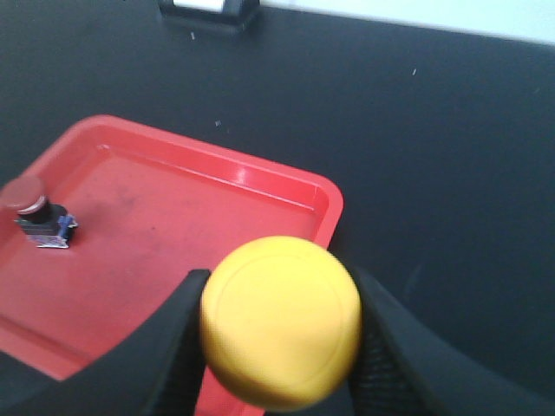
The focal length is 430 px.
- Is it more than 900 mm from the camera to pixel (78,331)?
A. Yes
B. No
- B.
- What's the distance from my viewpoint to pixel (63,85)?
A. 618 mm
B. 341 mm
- A.
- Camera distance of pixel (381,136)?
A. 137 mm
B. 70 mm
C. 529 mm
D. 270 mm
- C.
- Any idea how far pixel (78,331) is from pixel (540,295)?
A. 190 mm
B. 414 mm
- B.
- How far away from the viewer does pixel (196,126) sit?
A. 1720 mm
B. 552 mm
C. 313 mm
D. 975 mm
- B.
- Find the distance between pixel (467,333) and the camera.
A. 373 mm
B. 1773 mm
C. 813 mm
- A.
